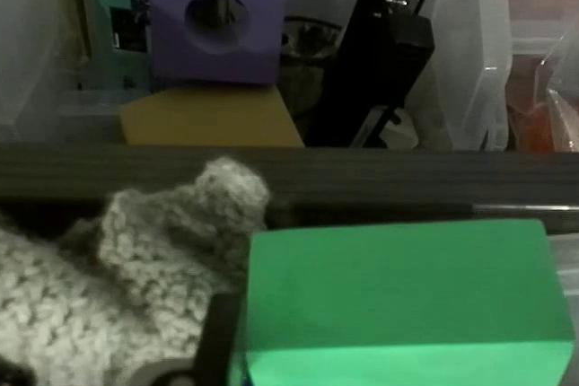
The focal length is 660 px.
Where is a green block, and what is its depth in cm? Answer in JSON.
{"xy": [408, 331], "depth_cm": 14.8}
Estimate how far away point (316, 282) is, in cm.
15.9
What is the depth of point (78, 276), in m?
0.16
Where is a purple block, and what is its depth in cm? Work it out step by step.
Location: (229, 51)
Opposite edges: (149, 12), (283, 18)
Size in pixels = sqrt((283 - 149)^2 + (18 - 12)^2) = 134 px
Actual size: about 7.4 cm
Depth = focal length * actual size / size in pixels = 660 * 7.4 / 134 = 36.4 cm
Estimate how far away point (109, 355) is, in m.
0.16
